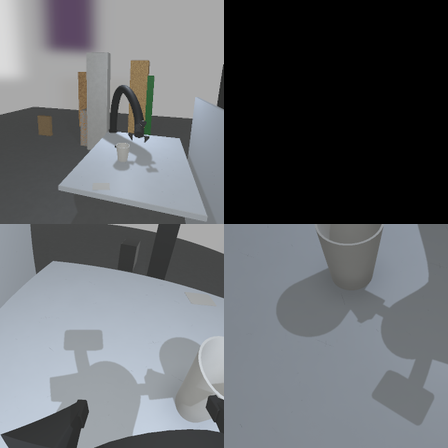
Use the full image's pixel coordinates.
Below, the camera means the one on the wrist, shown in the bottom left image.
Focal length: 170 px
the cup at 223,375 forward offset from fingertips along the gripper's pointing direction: 0.101 metres.
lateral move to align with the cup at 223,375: 0.117 metres to the right.
